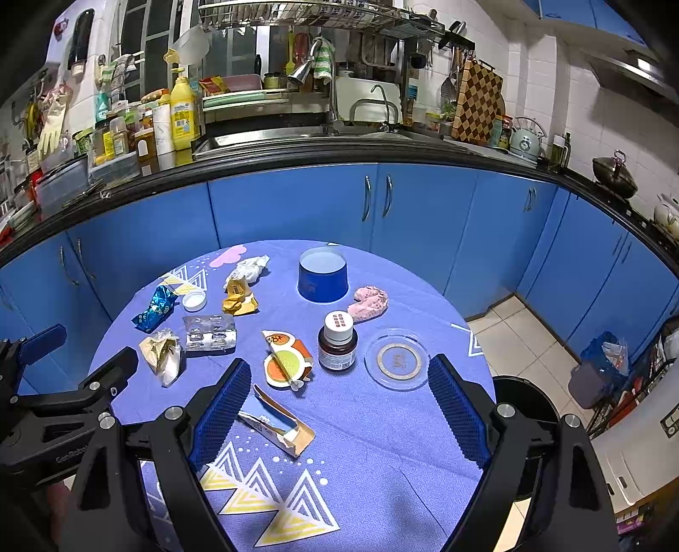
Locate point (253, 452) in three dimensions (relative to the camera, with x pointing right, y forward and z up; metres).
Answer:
(-0.085, 0.214, -0.163)

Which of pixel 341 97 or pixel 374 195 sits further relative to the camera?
pixel 341 97

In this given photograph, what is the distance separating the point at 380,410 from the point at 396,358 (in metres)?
0.077

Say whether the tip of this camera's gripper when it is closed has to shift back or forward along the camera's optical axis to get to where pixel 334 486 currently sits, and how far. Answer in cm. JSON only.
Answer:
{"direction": "forward", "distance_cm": 6.4}

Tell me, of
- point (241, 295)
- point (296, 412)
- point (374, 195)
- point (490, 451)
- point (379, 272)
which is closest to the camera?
point (490, 451)

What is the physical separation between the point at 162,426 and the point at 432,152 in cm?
71.7

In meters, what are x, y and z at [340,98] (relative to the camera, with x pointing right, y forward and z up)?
(0.009, 0.791, 0.714)

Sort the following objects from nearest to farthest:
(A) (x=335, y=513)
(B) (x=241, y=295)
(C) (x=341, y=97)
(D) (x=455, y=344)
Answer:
1. (A) (x=335, y=513)
2. (D) (x=455, y=344)
3. (B) (x=241, y=295)
4. (C) (x=341, y=97)

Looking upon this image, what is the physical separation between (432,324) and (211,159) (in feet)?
1.650

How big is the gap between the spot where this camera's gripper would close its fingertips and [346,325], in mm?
138

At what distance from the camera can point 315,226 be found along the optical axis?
0.586m

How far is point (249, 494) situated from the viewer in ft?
0.585

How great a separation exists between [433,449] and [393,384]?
9.2 centimetres

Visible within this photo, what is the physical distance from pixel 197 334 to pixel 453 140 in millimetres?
1199

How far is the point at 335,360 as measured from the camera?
280 mm

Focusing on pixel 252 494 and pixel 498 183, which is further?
pixel 498 183

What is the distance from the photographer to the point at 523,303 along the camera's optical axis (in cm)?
129.5

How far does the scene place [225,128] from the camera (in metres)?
0.774

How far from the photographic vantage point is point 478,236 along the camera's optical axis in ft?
2.765

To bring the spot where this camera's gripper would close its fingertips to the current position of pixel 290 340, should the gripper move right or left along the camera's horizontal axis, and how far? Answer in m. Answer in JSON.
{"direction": "left", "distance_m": 0.056}

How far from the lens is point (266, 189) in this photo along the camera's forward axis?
491 millimetres

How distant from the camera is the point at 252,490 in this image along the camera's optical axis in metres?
0.182

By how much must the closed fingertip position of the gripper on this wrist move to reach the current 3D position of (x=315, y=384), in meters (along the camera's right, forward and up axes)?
(-0.028, 0.155, -0.072)

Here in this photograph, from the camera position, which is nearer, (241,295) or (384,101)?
(241,295)

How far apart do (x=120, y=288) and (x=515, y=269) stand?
1596 mm

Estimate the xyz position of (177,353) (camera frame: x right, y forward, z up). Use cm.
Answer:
(-19.8, 26.9, -7.8)

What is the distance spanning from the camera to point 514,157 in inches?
41.07
